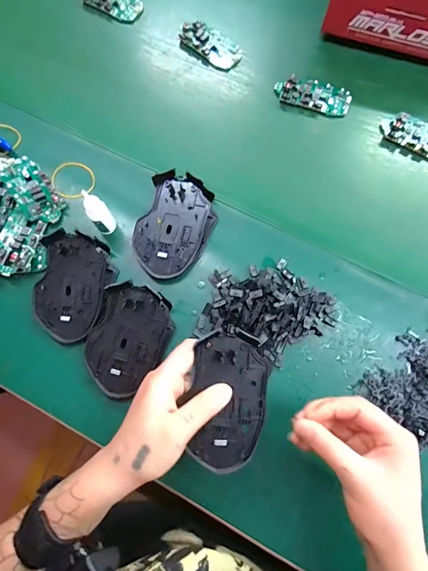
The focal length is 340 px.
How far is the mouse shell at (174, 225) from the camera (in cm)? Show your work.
Edges: (193, 175), (156, 279)
Physical size ≈ 12.4 cm
Apparent size = √((193 − 156)² + (279 − 175)²) = 110 px
Distance from the camera = focal length × physical size ÷ apparent size = 340 × 12.4 ÷ 110 = 38.3 cm
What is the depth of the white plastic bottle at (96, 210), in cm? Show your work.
Edges: (81, 191), (113, 232)
Physical size ≈ 5.7 cm
Apparent size = √((113 − 81)² + (232 − 191)²) = 52 px
Distance from the camera = focal length × physical size ÷ apparent size = 340 × 5.7 ÷ 52 = 37.3 cm
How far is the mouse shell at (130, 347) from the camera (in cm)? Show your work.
Edges: (148, 288), (107, 396)
Physical size ≈ 11.9 cm
Apparent size = √((148 − 107)² + (396 − 288)²) = 116 px
Distance from the camera = focal length × physical size ÷ apparent size = 340 × 11.9 ÷ 116 = 34.9 cm
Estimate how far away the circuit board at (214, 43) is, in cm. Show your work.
Edges: (182, 25), (237, 64)
Physical size ≈ 9.5 cm
Apparent size = √((237 − 182)² + (64 − 25)²) = 67 px
Distance from the camera = focal length × physical size ÷ apparent size = 340 × 9.5 ÷ 67 = 48.2 cm
